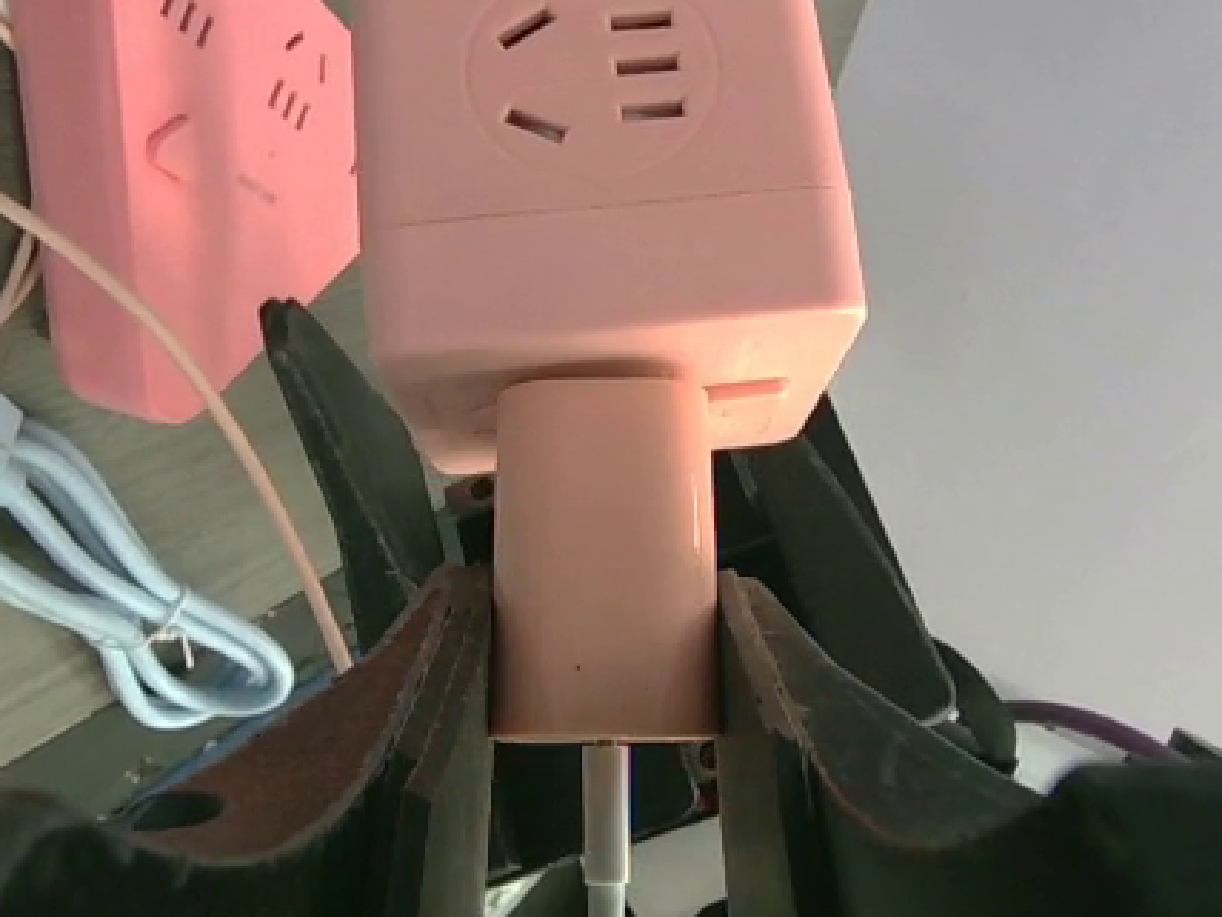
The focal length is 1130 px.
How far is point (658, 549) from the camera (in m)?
0.132
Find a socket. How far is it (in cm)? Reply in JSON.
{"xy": [184, 72], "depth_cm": 25.2}
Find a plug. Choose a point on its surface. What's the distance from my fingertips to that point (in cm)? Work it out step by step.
Where the fingertips would meet: at (603, 561), depth ≈ 14.9 cm
Plug: at (615, 289), depth ≈ 12.4 cm
Ahead = object depth − fingertip depth = 12.4 − 14.9 = -2.5 cm
Right of the fingertips ≈ 0.2 cm
Down from the fingertips ≈ -3.3 cm
Total distance = √(ahead² + right² + down²) = √((-2.5)² + 0.2² + (-3.3)²) = 4.1 cm
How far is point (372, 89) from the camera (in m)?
0.132
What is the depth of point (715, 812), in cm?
23.8
